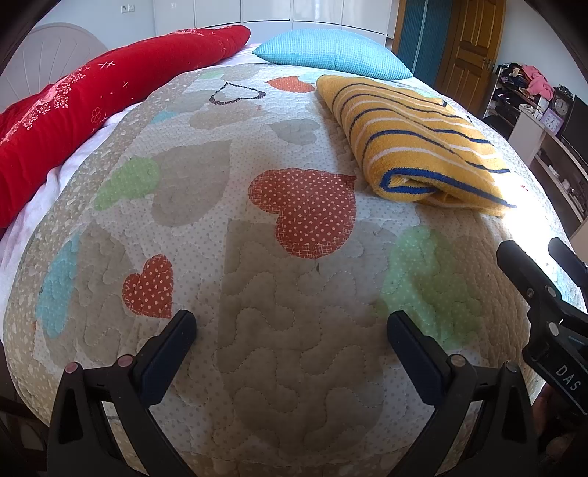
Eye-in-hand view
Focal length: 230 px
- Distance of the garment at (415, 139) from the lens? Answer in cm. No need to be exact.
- 14cm.
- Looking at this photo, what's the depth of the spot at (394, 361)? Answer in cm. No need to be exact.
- 10cm.
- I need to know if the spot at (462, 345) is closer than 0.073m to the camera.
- Nope.
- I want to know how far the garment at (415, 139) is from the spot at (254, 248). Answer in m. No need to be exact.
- 0.14m.
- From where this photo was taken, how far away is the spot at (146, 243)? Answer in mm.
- 143mm.
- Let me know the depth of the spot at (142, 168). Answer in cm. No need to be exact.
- 20cm.
